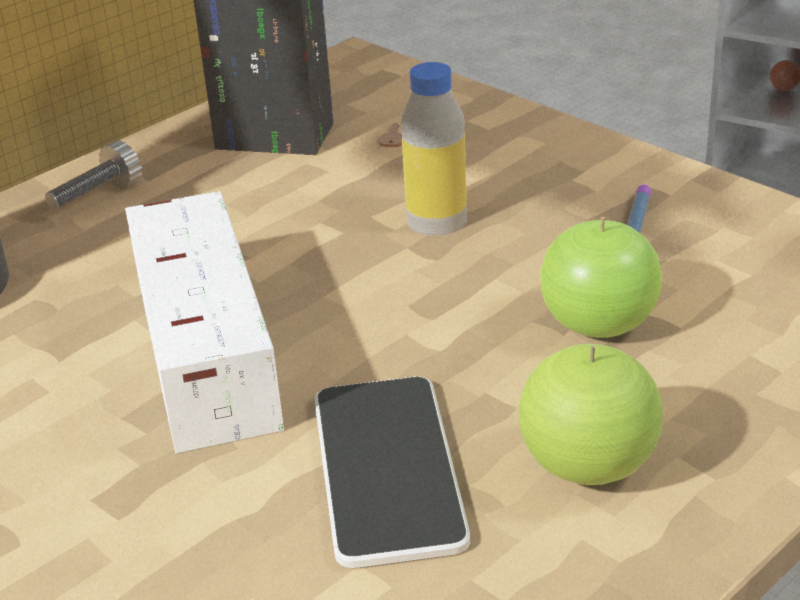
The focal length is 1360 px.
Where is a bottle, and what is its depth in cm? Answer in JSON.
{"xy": [434, 153], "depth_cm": 99.5}
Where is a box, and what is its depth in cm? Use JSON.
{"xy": [204, 323], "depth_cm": 83.9}
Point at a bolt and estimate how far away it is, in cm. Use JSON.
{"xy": [110, 170], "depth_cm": 110.2}
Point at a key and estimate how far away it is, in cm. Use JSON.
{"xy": [391, 137], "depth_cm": 116.6}
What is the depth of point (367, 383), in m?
0.874
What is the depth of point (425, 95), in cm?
97.9
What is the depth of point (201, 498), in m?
0.804
